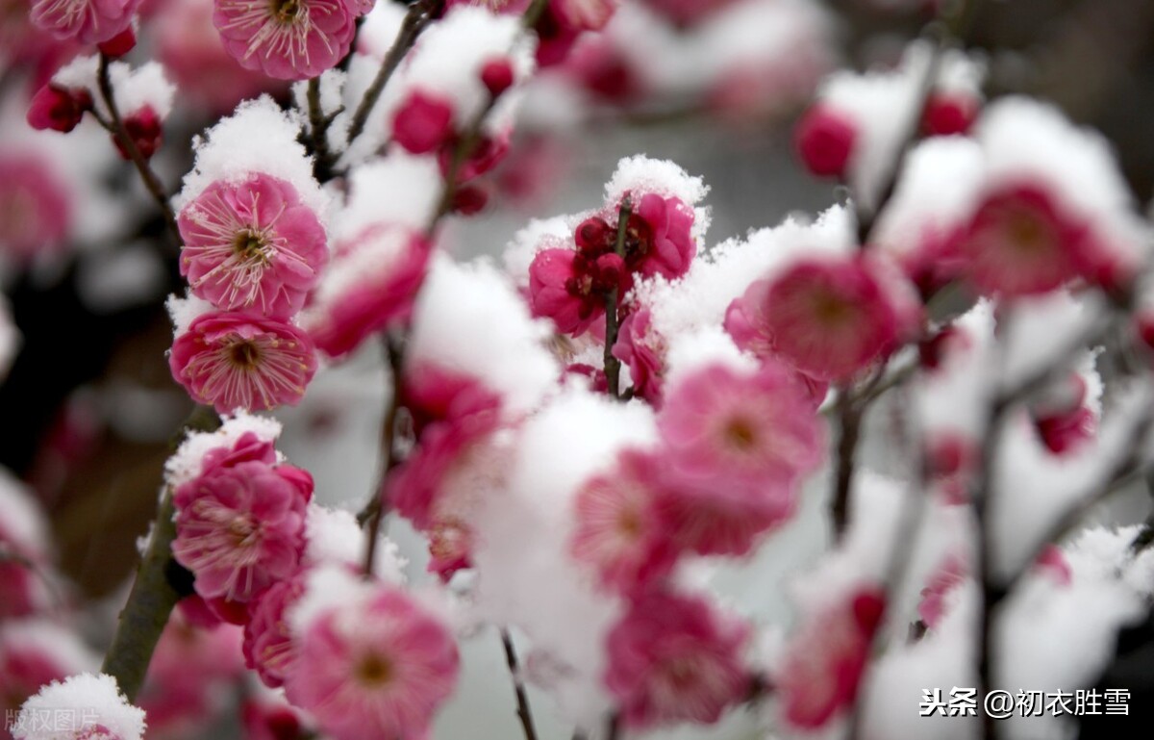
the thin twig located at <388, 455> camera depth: 9.2 inches.
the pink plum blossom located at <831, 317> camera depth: 8.9 inches.
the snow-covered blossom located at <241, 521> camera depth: 10.9 inches.
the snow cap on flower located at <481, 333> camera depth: 9.6 inches.
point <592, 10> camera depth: 11.7 inches.
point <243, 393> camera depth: 11.3 inches.
